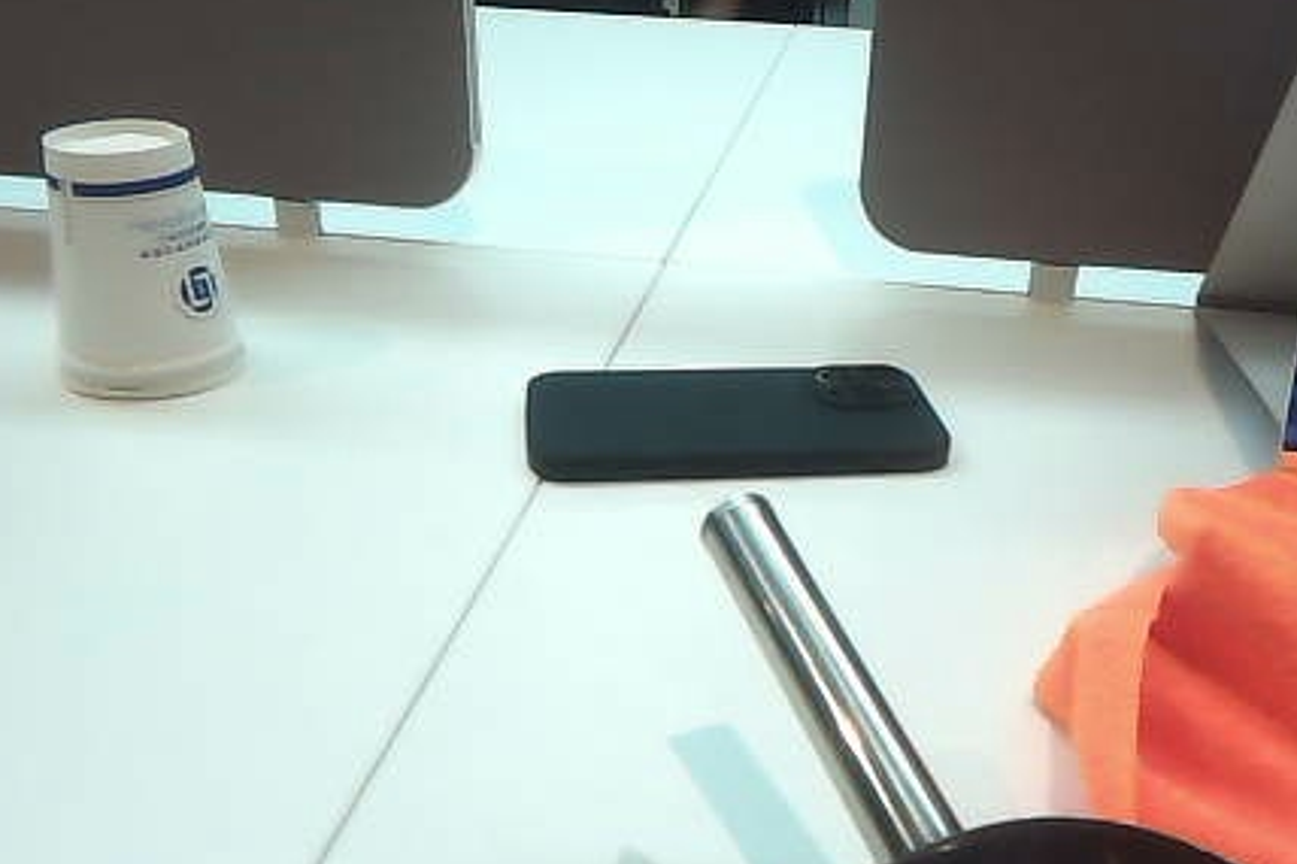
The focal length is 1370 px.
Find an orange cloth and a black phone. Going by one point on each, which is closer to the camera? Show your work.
Orange cloth: at (1268, 704), depth ≈ 36.1 cm
Black phone: at (843, 416), depth ≈ 54.3 cm
Comparison: 36.1 < 54.3
Closer to the camera: orange cloth
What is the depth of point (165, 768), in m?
0.358
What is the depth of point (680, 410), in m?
0.541
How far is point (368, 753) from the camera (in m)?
0.366
